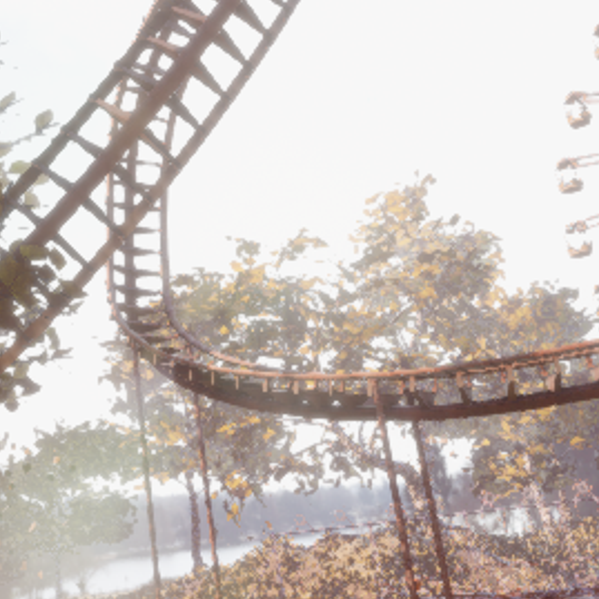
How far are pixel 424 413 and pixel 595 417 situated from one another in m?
75.2

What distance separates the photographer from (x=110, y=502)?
7491cm

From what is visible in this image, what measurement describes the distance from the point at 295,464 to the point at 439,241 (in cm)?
2543

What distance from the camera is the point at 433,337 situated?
54042 millimetres

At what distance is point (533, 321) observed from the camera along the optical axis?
8338 cm

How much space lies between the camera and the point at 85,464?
73.5 meters

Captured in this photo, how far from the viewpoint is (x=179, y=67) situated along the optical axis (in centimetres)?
1380

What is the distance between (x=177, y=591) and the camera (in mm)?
57992

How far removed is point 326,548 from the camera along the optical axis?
57885 mm

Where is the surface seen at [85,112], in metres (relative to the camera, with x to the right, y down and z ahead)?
(-4.37, -3.74, 14.00)

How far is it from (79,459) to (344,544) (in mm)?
30813

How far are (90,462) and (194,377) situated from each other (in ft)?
196

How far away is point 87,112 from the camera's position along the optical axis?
14019 mm

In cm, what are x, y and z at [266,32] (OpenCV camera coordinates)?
(-85, -557, 1546)

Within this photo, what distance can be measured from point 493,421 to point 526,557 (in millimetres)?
24014

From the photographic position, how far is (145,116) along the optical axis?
13.4 meters

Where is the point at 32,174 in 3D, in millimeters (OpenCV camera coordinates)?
(-5326, -2455, 13505)
